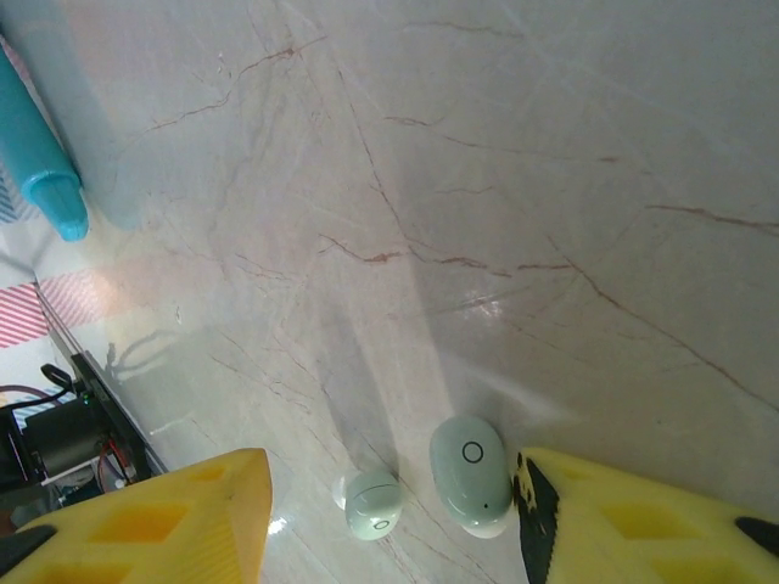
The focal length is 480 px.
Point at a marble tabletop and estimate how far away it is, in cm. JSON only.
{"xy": [511, 158], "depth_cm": 8.0}
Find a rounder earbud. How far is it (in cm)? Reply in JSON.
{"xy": [373, 504], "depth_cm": 12.8}
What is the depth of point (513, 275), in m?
0.086
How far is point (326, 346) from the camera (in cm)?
14.0
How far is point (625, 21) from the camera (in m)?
0.062
